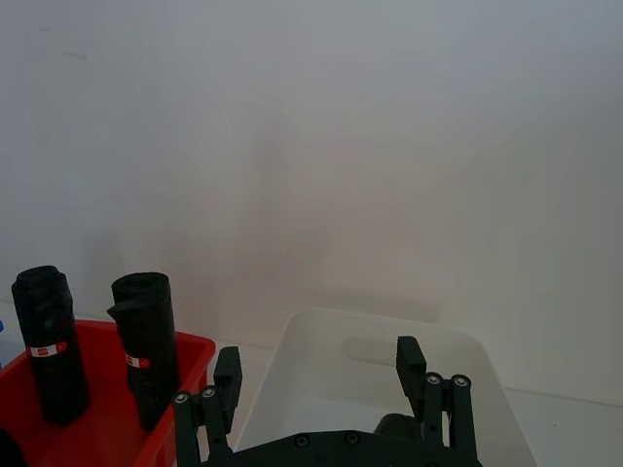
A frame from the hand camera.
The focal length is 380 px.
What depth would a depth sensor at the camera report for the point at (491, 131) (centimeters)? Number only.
37.9

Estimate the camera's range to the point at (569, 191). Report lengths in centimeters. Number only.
38.4

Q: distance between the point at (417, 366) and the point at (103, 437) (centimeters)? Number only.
36.2

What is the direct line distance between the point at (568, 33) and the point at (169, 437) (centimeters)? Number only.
49.7

